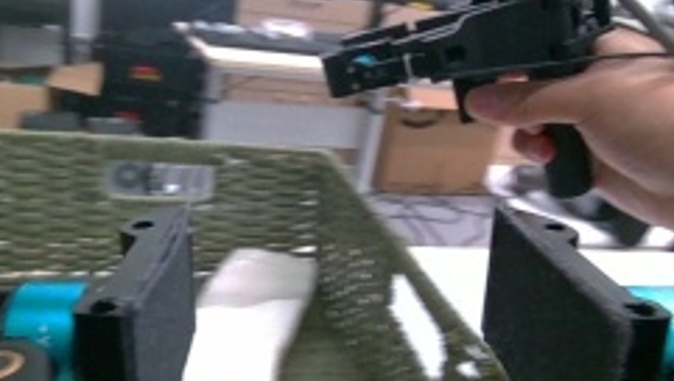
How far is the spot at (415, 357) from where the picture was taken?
Maybe 32.2 centimetres.
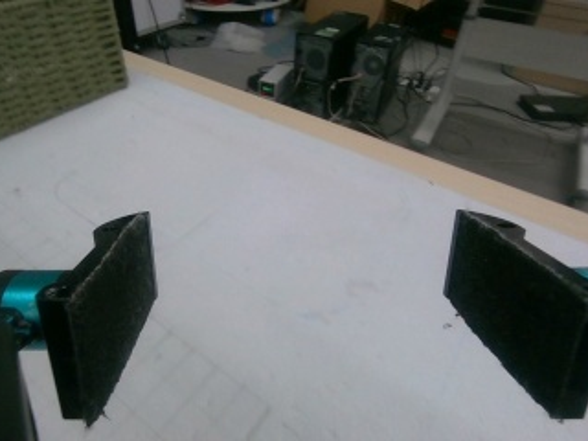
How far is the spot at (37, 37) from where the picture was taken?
Maybe 38.4 centimetres.
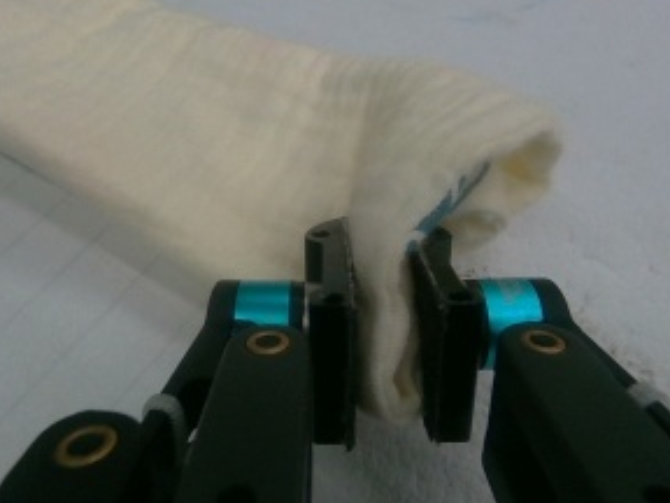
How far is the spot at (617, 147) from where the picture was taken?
Maybe 13.8 centimetres.
